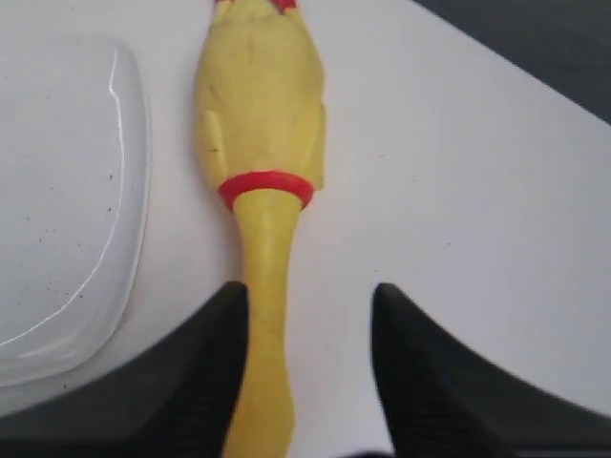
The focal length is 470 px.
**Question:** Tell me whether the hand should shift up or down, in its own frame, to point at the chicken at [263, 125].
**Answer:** up

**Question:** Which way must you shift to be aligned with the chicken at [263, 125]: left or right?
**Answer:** left

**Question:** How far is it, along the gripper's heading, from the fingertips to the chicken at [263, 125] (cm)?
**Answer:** 15.6

